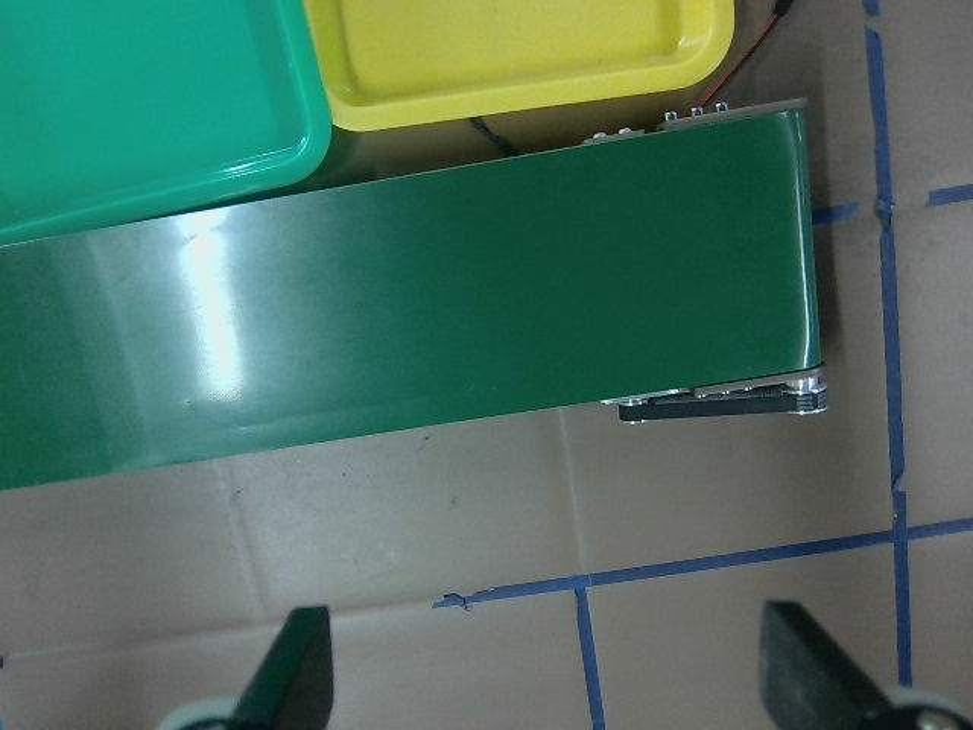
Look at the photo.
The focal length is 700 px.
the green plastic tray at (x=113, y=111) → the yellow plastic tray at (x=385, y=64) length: 181 millimeters.
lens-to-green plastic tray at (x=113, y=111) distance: 457 millimeters.
